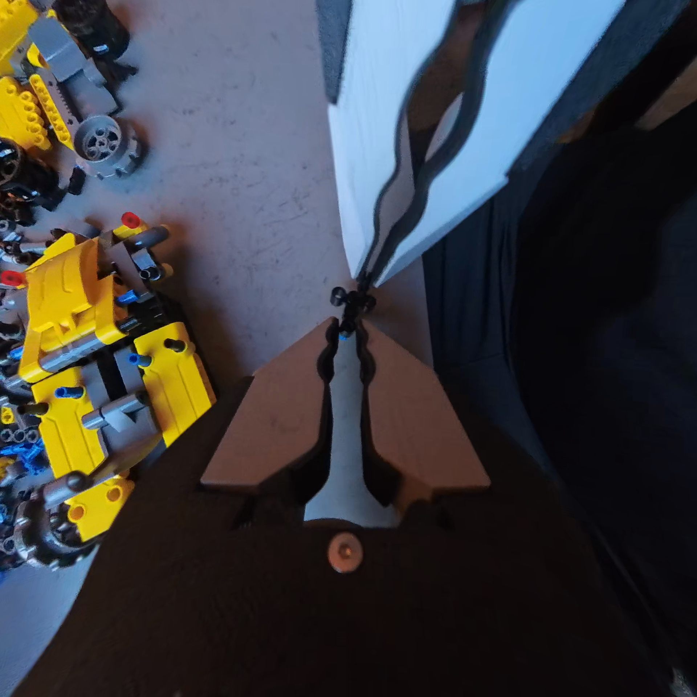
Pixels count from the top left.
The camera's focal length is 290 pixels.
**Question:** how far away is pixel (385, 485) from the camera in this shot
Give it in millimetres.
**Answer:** ~72 mm.

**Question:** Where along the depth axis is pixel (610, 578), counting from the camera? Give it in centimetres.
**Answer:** ~21 cm.

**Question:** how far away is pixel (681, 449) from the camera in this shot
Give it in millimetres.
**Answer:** ~148 mm.

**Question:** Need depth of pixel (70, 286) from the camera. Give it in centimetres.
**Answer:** ~12 cm.

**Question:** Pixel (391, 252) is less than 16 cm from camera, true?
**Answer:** Yes.

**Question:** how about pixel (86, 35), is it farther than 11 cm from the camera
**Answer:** Yes.

